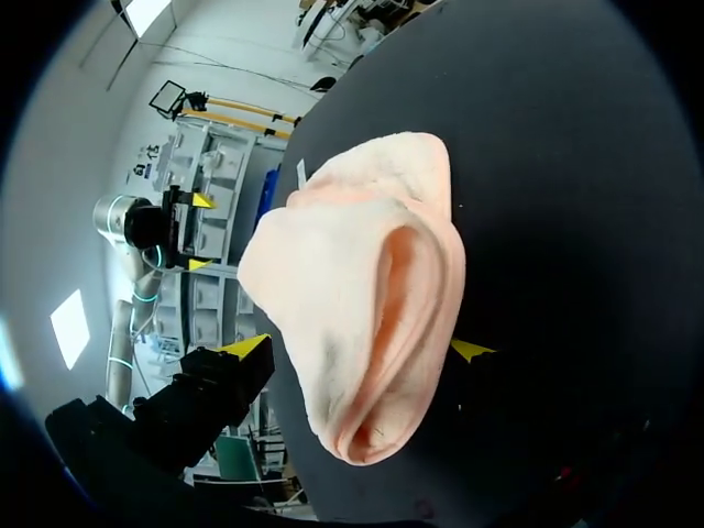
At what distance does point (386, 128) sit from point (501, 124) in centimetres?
11.1

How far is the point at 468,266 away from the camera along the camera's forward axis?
0.099 metres

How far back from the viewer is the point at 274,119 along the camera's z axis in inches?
65.87

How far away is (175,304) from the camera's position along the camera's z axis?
165.3 cm

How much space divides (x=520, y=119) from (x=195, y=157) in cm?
208.7

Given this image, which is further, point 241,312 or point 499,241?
point 241,312

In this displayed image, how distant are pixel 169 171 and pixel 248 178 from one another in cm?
77.7

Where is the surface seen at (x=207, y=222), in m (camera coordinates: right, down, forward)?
(-1.205, -0.311, 1.563)

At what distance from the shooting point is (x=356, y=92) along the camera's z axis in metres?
0.243

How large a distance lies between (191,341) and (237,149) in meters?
1.940

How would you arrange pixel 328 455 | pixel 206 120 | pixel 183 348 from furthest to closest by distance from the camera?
pixel 183 348 > pixel 206 120 > pixel 328 455

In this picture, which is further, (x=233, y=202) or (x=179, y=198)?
(x=233, y=202)

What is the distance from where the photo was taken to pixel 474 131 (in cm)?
9.8

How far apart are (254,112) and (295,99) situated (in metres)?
0.457

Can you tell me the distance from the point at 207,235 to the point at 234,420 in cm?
193.2

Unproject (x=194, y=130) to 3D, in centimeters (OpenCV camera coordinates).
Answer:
(-133.9, -107.5, 131.7)

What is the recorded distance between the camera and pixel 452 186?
0.364 feet

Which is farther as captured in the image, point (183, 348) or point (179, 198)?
point (183, 348)

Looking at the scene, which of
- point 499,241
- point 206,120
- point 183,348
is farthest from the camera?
point 183,348

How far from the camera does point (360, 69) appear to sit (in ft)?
0.826

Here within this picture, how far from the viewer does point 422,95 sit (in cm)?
13.5

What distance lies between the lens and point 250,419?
7.005 ft

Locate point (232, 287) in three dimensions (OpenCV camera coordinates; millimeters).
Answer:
(-1105, 231, 1834)
